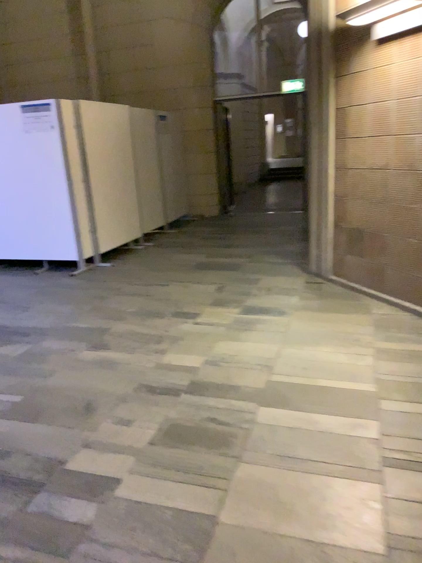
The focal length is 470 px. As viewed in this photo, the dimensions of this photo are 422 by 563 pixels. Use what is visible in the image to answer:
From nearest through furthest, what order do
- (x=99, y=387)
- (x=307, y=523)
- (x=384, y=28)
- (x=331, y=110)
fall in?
(x=307, y=523) < (x=99, y=387) < (x=384, y=28) < (x=331, y=110)

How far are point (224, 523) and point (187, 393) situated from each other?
99 cm

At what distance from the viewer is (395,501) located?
179 cm

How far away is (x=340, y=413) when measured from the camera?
7.81 feet

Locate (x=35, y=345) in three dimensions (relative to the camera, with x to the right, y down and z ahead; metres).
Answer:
(-1.32, 0.53, 3.54)

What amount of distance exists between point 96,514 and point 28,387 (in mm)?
1284

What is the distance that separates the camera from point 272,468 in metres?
2.00

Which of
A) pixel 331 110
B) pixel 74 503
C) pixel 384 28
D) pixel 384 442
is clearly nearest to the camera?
pixel 74 503

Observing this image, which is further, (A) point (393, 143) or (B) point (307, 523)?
(A) point (393, 143)

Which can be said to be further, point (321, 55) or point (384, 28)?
point (321, 55)

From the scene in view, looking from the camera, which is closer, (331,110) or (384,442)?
(384,442)

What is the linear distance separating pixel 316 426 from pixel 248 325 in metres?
1.40

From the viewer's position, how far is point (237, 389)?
268 centimetres

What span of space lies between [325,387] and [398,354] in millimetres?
656

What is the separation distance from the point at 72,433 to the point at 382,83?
3277 mm

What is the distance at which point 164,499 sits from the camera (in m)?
1.87

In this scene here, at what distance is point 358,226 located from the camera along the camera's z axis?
4.13 meters

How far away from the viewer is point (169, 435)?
2.28 meters

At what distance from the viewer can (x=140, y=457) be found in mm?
2131

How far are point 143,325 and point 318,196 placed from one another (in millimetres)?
2093

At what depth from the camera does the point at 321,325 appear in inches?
139

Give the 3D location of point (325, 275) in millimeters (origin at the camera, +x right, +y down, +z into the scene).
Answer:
(1149, -4, 4672)

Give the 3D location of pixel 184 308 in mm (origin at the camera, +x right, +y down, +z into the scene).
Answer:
(-224, 287, 4125)
